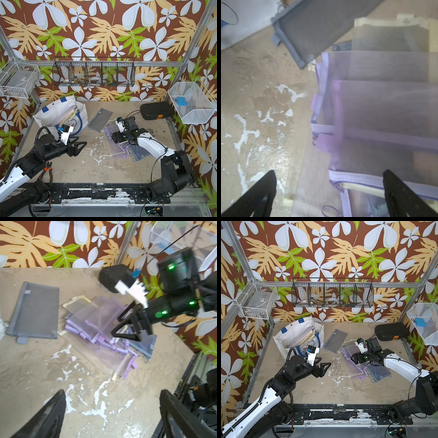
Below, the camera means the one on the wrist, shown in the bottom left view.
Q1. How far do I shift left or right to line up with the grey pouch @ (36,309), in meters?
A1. 0.252 meters left, approximately.

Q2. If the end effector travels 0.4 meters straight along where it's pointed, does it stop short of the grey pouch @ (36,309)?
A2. No.

